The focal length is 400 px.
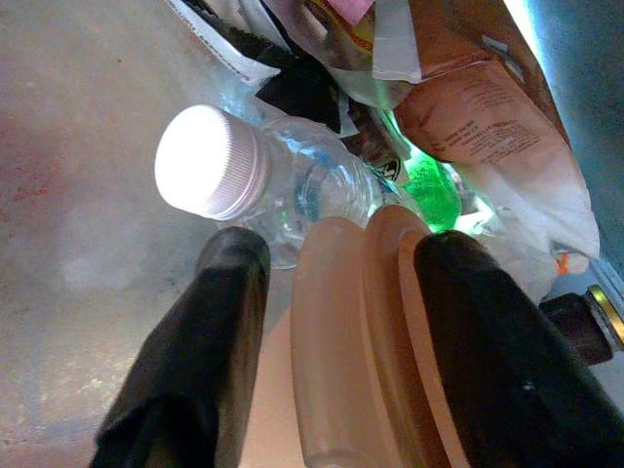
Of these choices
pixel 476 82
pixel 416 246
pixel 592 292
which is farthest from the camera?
pixel 592 292

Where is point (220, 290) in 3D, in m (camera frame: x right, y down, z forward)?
(-0.017, 0.009, 0.070)

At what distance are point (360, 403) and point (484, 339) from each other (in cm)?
2.9

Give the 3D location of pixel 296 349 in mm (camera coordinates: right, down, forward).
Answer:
(-4, 26, 93)

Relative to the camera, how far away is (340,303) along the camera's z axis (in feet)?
0.309

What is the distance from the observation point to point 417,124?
0.248 meters

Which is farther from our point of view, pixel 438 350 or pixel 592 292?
pixel 592 292

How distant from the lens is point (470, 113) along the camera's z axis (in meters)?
0.233

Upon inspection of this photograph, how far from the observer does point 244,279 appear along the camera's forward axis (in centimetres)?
7.8

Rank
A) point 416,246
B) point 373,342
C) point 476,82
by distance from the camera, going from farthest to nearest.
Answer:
1. point 476,82
2. point 416,246
3. point 373,342

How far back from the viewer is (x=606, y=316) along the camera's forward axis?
1.310ft

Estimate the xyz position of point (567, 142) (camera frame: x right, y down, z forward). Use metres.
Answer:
(0.158, -0.059, 0.248)

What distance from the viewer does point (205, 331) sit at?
0.204 ft

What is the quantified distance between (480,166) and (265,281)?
0.717 ft

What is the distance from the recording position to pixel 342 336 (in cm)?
8.9

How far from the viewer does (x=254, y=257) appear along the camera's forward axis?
3.60 inches

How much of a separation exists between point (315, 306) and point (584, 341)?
0.420 m

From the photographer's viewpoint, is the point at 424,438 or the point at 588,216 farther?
the point at 588,216

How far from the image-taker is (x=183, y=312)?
0.066m

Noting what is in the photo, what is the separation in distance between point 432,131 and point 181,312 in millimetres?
218

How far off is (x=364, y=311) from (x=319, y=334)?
12mm

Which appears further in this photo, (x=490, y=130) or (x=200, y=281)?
(x=490, y=130)
